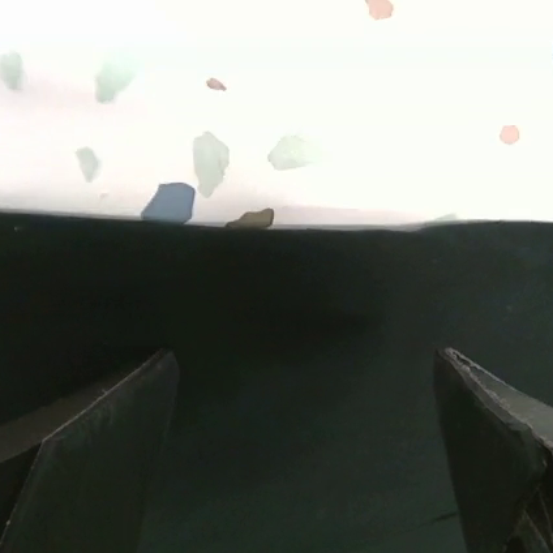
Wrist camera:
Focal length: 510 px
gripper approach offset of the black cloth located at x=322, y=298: 1.0 inches.
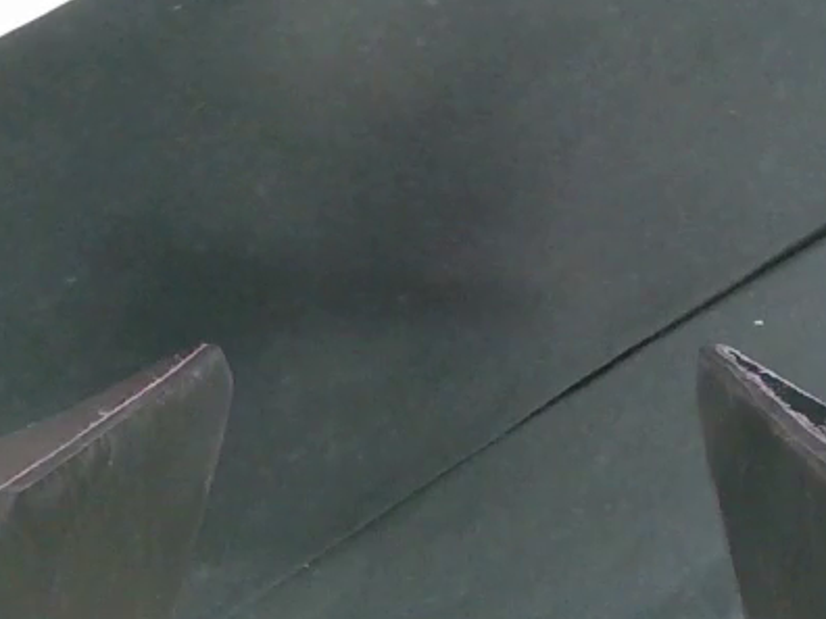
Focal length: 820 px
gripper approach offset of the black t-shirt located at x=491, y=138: 2.4 inches.
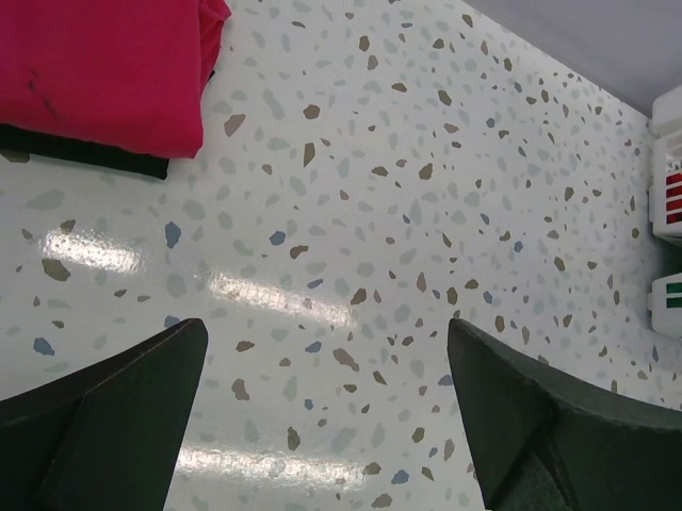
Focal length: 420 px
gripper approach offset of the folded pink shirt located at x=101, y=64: 8.1 inches.
